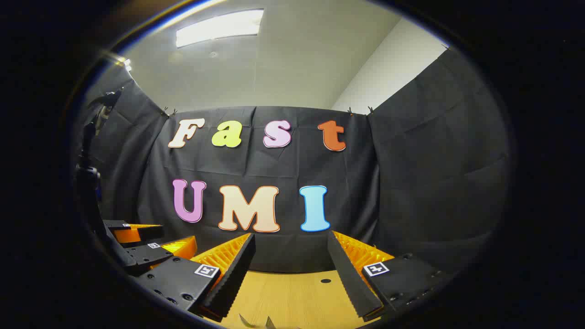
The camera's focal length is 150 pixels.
The point at x=342, y=87 lies at roughly 1025 millimeters from the camera.
From the camera, the point at x=227, y=78 is more distant than the point at x=391, y=245 by 338 millimeters.
The estimated depth of the point at x=178, y=218 from the camera is 554 millimeters.
The z-distance from the camera to the point at x=390, y=204 is 574 millimeters.
From the viewpoint, the point at x=336, y=170 is farther than the point at x=248, y=211 by approximately 98 millimeters.
